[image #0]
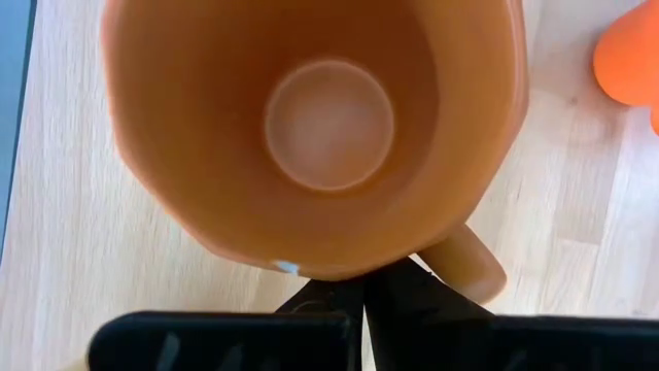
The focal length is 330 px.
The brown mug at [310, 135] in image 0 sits 0.150 m from the camera.
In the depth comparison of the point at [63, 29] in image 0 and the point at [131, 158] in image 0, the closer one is the point at [131, 158] in image 0.
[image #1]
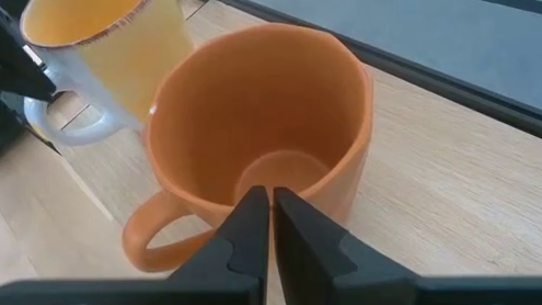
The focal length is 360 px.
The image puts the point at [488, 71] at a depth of 1.345 m.
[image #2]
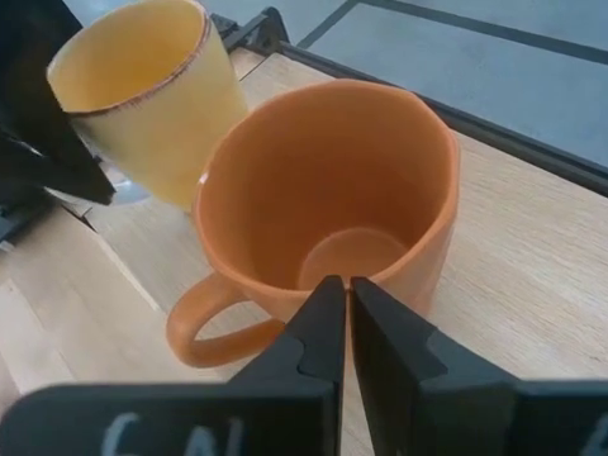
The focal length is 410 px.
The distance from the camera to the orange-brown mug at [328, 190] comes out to 0.199 m.
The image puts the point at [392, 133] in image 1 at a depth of 0.233 m.
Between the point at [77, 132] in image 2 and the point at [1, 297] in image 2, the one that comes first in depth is the point at [77, 132] in image 2.
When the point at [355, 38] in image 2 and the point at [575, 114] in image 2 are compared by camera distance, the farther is the point at [355, 38] in image 2.
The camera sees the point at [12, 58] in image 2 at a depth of 0.155 m.
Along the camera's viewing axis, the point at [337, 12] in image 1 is 1.694 m out.
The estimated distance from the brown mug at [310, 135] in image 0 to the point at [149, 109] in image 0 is 0.077 m.
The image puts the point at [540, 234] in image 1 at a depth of 0.188 m.
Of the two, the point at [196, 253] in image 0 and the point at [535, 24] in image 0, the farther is the point at [535, 24] in image 0.
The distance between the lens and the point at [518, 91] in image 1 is 1.281 m.
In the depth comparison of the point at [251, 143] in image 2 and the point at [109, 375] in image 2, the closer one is the point at [251, 143] in image 2.
